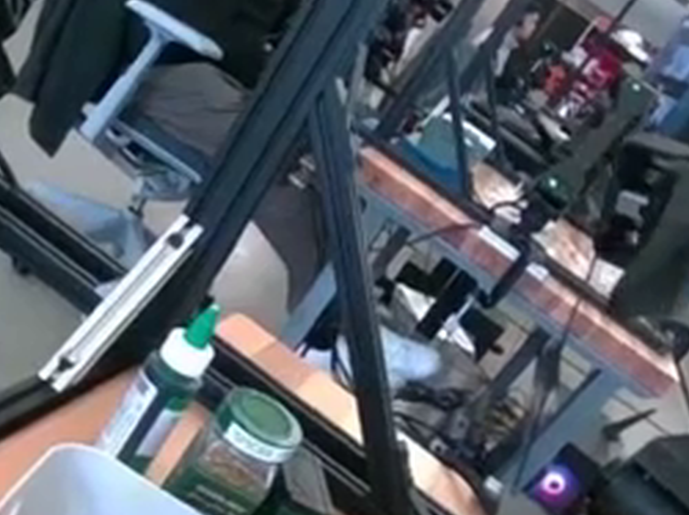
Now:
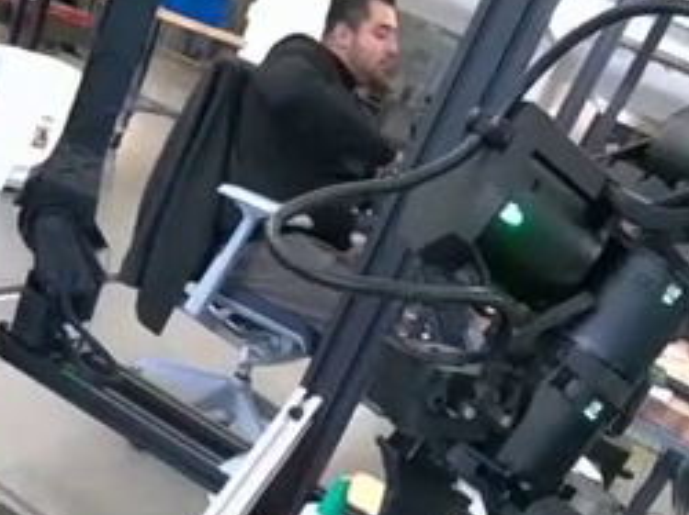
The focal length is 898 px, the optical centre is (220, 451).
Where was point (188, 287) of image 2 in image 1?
[86, 108]
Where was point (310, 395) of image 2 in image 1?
[191, 223]
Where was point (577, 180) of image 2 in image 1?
moved
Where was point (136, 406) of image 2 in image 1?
[20, 222]
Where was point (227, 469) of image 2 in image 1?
[101, 292]
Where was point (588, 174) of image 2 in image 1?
moved
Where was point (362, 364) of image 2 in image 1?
[247, 197]
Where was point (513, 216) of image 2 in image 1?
moved
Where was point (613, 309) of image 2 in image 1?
moved
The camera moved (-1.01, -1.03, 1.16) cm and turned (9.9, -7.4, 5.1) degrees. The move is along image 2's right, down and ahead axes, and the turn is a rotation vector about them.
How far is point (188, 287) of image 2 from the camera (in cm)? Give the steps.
In image 1: (86, 108)
Lens distortion: small
With the camera's turn undone = (86, 108) rotated by (-9.9, 7.4, -5.1) degrees = (185, 287)
Disparity in x = 185 - 188 = -3 px, too small to triangulate
Depth by eye: about 246.7 cm
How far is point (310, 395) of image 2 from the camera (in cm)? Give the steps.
In image 1: (191, 223)
Lens distortion: small
With the camera's turn undone = (191, 223) rotated by (-9.9, 7.4, -5.1) degrees = (294, 381)
Disparity in x = 294 - 310 = -16 px
Pixels from centre = 294 - 220 = 74 px
Depth = (focal length * move right - pixels from centre * move ahead) / disparity = (898 * (-1.01) - 74 * 1.16) / (-16) = (-906.98 - 85.84) / (-16) = -992.82 / (-16) = 62.1 cm
